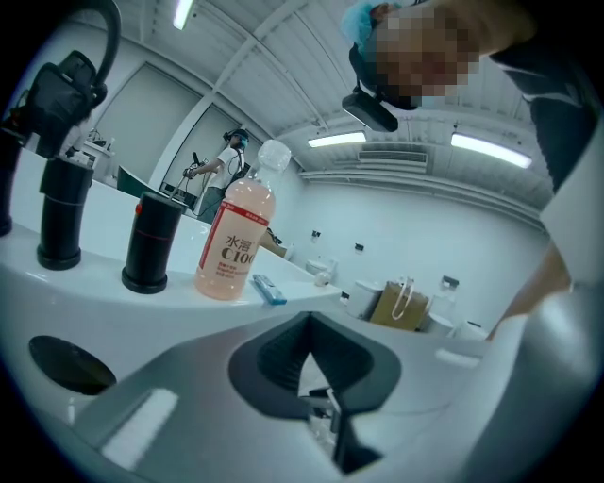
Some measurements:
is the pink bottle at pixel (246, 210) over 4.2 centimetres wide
yes
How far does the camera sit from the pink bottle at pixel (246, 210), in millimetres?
135 millimetres
